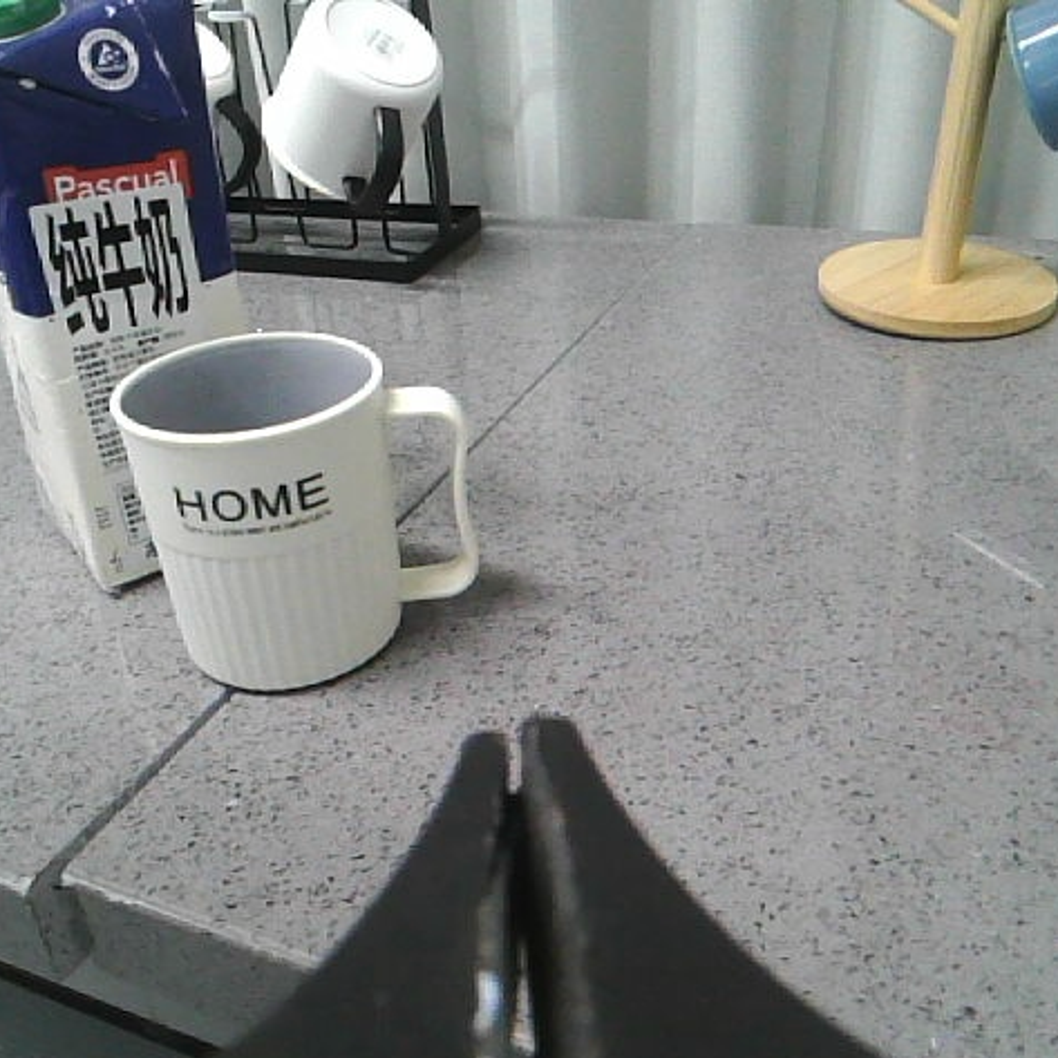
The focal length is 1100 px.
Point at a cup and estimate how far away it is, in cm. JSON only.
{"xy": [256, 435], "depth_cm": 31.3}
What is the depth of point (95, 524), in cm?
40.0
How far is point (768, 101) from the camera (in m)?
0.755
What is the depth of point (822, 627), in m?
0.376
